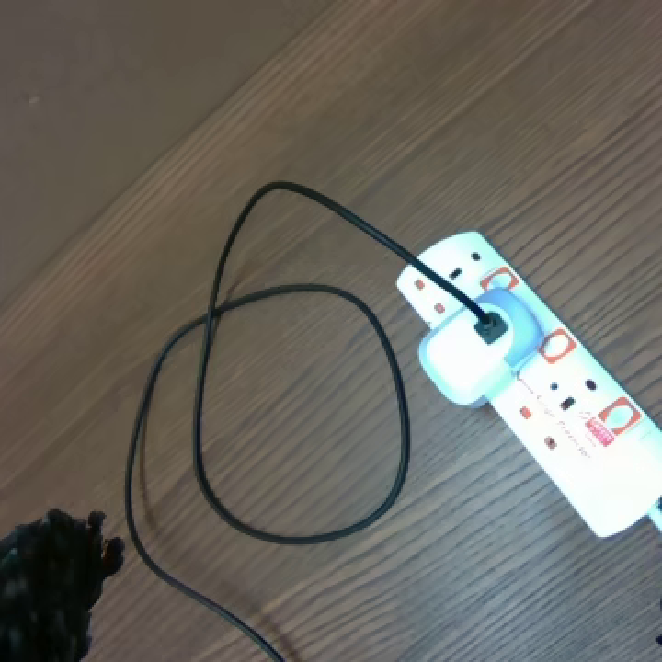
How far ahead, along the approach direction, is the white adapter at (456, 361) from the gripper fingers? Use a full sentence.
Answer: In the gripper's forward direction, the gap from the tips to the white adapter at (456, 361) measures 0.236 m.
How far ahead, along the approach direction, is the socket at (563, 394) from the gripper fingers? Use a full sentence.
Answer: In the gripper's forward direction, the gap from the tips to the socket at (563, 394) measures 0.233 m.
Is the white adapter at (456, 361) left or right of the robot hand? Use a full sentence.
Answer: Measured against the claw, the white adapter at (456, 361) lies right.
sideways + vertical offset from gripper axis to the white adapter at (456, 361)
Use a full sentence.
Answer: The alignment correction needed for the white adapter at (456, 361) in the end effector's frame is 0.036 m right and 0.089 m down.
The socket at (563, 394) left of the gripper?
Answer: nope
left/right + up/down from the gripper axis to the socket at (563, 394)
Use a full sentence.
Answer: The sideways and vertical offset from the gripper's axis to the socket at (563, 394) is 0.100 m right and 0.110 m down.
